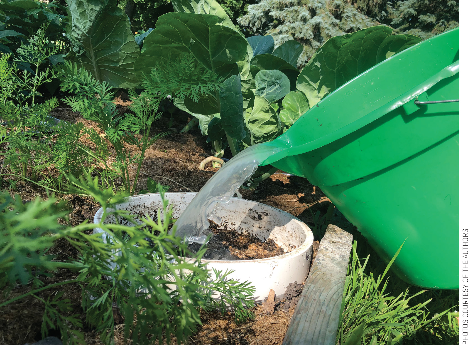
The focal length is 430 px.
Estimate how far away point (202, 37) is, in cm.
68.9
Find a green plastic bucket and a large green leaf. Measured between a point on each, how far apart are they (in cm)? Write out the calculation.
Green plastic bucket: at (391, 158), depth ≈ 47.4 cm
Large green leaf: at (348, 59), depth ≈ 75.0 cm
Gap in the image plane ≈ 18.2 cm
Depth gap = 75.0 - 47.4 = 27.6 cm
Total distance = √(gap in the image plane² + depth gap²) = √(18.2² + 27.6²) = 33.1 cm
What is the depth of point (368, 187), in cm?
50.2
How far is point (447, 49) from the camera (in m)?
0.540
